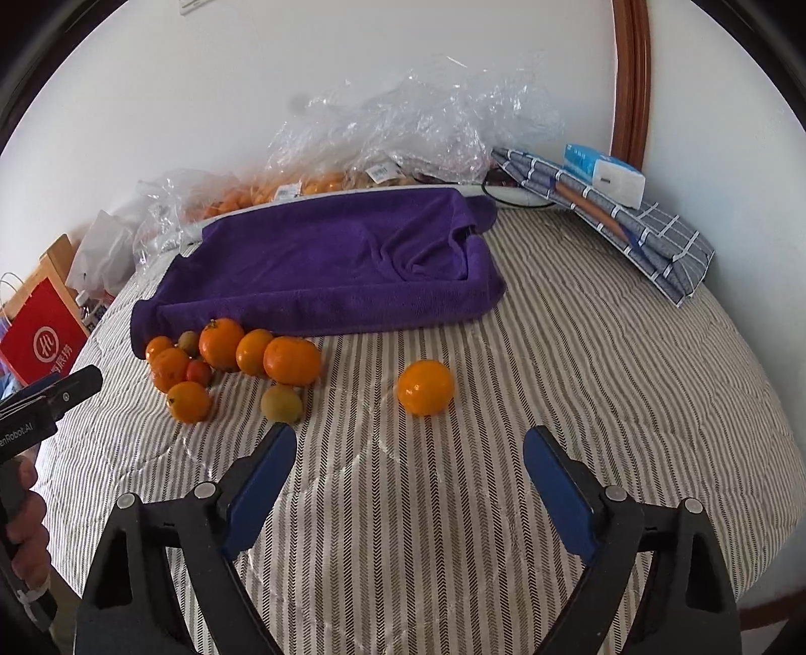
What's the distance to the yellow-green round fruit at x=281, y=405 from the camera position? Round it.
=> 18cm
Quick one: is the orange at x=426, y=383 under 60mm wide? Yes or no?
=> Yes
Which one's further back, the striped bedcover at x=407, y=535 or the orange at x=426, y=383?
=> The orange
